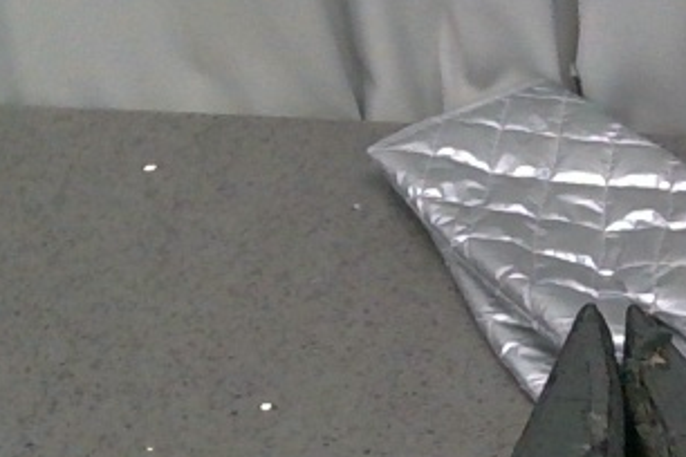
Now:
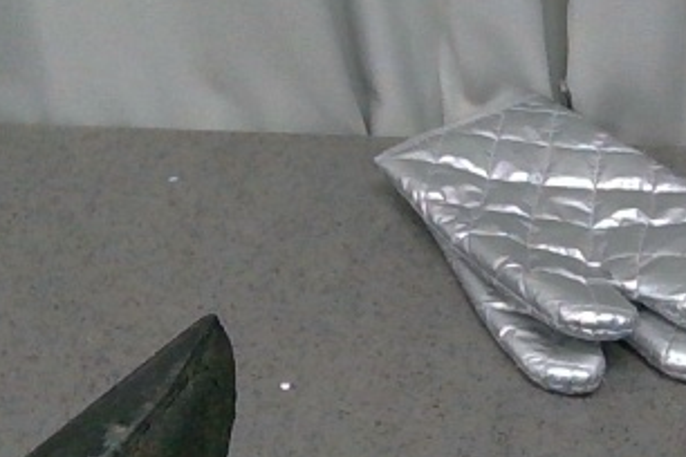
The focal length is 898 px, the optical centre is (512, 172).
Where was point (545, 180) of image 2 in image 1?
[553, 175]
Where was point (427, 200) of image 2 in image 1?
[423, 198]
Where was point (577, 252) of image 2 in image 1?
[587, 258]
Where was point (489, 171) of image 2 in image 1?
[492, 165]
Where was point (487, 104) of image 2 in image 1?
[490, 88]
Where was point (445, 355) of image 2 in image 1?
[441, 371]
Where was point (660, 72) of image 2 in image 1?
[678, 57]
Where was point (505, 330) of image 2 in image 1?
[508, 346]
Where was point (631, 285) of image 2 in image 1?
[647, 299]
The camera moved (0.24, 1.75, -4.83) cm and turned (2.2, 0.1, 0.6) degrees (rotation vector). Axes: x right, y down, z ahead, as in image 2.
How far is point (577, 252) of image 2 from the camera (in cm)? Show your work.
Same point in image 1: (587, 258)
Lens distortion: small
Without the rotation = (587, 258) rotated by (-2.2, -0.1, -0.6) degrees = (587, 292)
Disparity in y = 292 - 252 = 40 px
Pixels from centre = 292 - 172 = 120 px
Depth = (focal length · move down - pixels from centre · move ahead) / disparity = (898 · 1.75 - 120 · (-4.83)) / 40 = (1571.5 - (-579.6)) / 40 = 2151.1 / 40 = 53.8 cm
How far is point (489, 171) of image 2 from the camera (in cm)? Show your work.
Same point in image 1: (492, 165)
Lens distortion: small
Without the rotation = (492, 165) rotated by (-2.2, -0.1, -0.6) degrees = (491, 200)
Disparity in y = 200 - 171 = 29 px
Pixels from centre = 200 - 172 = 28 px
Depth = (focal length · move down - pixels from centre · move ahead) / disparity = (898 · 1.75 - 28 · (-4.83)) / 29 = (1571.5 - (-135.24)) / 29 = 1706.74 / 29 = 58.9 cm
